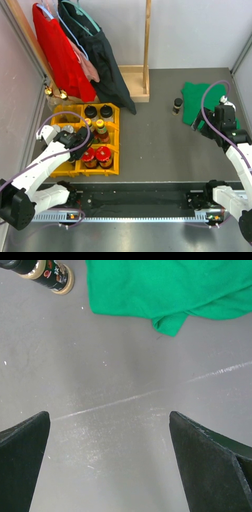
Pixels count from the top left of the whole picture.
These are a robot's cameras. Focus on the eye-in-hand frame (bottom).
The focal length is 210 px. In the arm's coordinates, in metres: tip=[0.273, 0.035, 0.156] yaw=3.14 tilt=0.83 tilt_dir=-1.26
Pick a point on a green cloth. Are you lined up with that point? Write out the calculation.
Green cloth: pixel (182, 287)
Spot straight below the gripper: (144, 393)
Offset right in the image ≈ 0.047 m
Offset up in the image ≈ 0.128 m
Image right, in the arm's axes = (cos(yaw), sin(yaw)) = (cos(3.14), sin(3.14)) = (-1.000, 0.002)
Image up, in the arm's axes = (-sin(yaw), cos(yaw)) = (-0.002, -1.000)
Move = offset right · image right + offset up · image up = 0.047 · (-1.000, 0.002) + 0.128 · (-0.002, -1.000) = (-0.047, -0.128) m
New position = tip + move = (0.273, 0.035) + (-0.047, -0.128) = (0.226, -0.093) m
Distance to move = √((-0.047)² + (-0.128)²) = 0.136 m
Lined up (within 0.02 m)? 0.136 ≥ 0.02, so no
